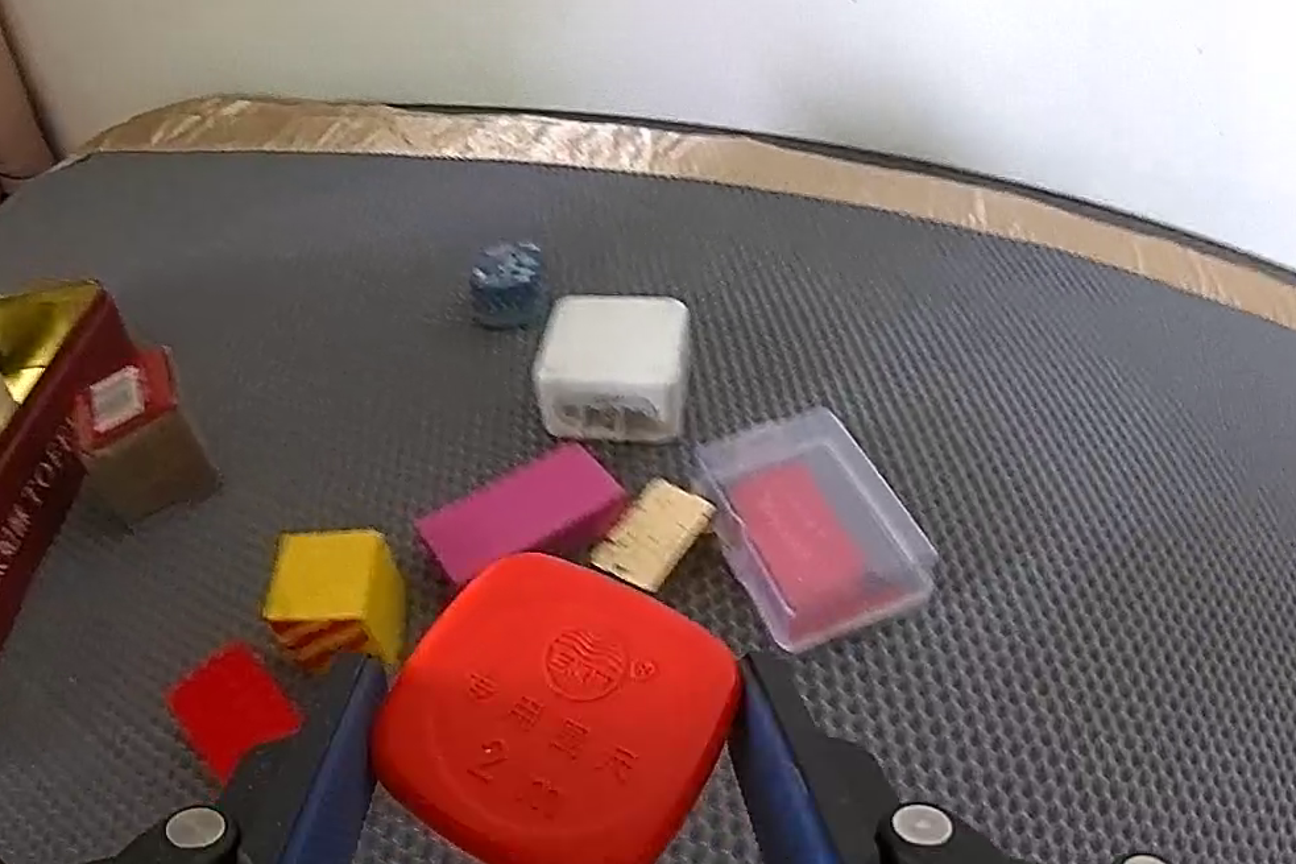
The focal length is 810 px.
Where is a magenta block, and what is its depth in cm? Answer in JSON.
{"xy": [522, 511], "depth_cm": 24.7}
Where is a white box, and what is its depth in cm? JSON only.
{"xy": [613, 366], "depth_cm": 27.1}
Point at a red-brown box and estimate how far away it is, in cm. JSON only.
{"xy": [140, 437], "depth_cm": 26.3}
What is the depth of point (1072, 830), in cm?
16.6
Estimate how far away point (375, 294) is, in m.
0.378
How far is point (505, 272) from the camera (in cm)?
33.5
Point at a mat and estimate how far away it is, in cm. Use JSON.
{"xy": [1088, 686], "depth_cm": 19.5}
